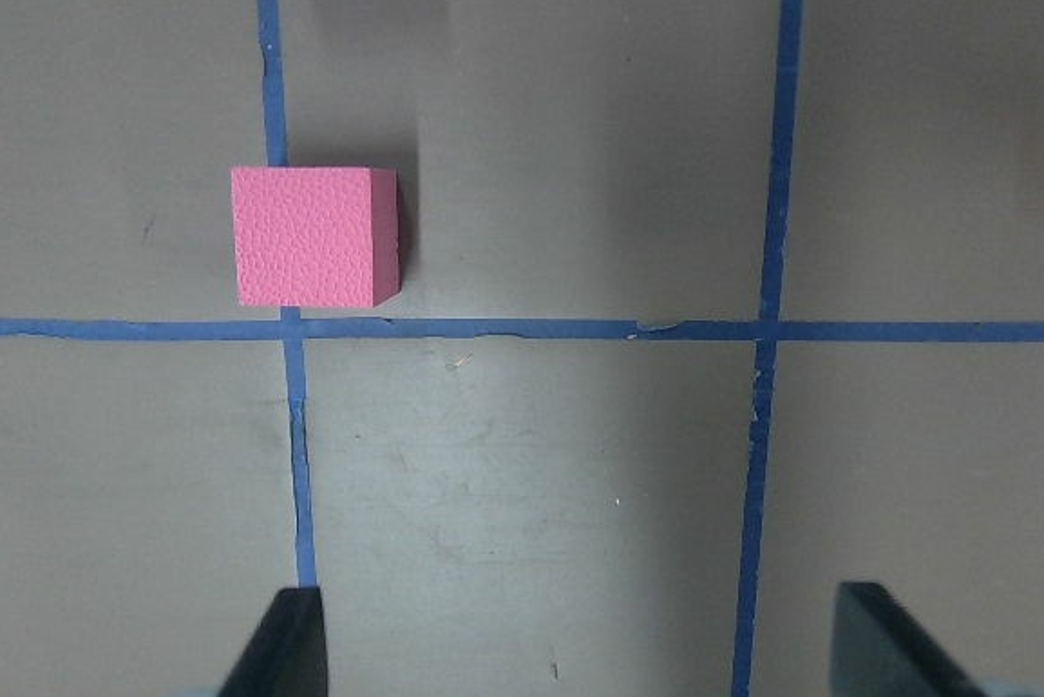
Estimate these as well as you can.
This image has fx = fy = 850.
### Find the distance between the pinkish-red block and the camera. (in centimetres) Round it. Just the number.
36

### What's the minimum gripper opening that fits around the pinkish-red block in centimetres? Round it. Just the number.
7

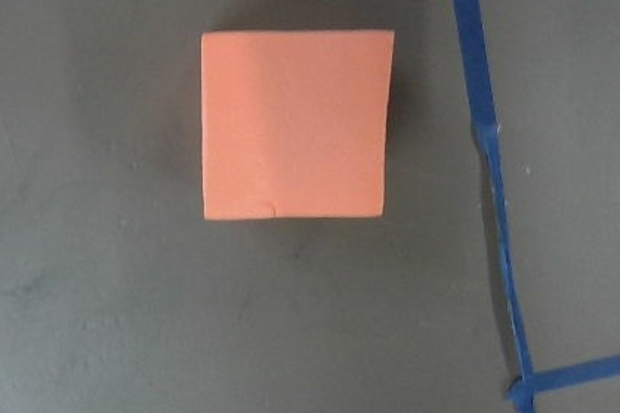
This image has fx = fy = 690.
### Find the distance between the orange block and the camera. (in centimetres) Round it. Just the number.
22

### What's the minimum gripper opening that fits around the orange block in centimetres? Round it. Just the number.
6

